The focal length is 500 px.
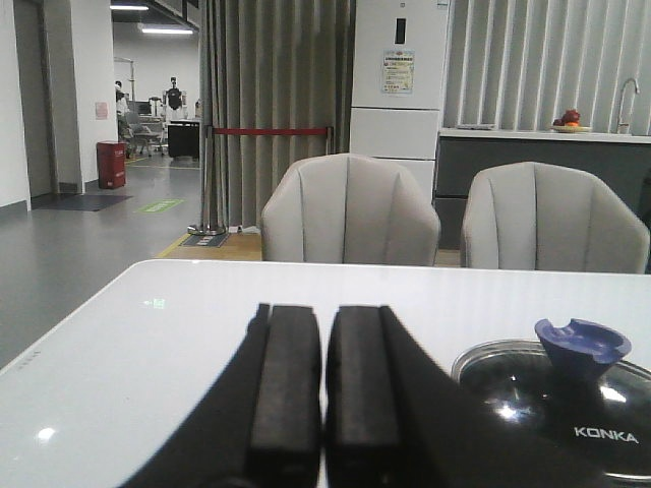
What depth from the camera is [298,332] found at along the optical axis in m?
0.102

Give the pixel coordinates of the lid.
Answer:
(554, 407)

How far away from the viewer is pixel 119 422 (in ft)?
1.504

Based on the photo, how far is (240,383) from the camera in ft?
0.279

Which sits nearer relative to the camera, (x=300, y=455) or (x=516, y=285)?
(x=300, y=455)

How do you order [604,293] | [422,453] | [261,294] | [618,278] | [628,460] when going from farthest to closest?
1. [618,278]
2. [604,293]
3. [261,294]
4. [628,460]
5. [422,453]

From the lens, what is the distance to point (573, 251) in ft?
4.485

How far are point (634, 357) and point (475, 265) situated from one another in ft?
2.205

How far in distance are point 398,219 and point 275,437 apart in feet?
4.293

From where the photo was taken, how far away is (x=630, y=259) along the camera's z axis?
1.285m

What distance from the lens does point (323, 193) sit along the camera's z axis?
1411 millimetres

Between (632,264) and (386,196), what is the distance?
2.124 ft

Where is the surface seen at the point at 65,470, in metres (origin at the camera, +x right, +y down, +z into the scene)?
(-0.205, 0.196, 0.395)

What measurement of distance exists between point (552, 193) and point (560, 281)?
57.5 cm

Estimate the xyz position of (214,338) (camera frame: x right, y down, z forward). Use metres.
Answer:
(-0.142, 0.147, 0.631)

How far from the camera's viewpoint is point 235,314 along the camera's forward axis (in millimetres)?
703

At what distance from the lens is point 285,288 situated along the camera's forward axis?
80.7 centimetres

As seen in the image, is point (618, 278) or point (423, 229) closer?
point (618, 278)
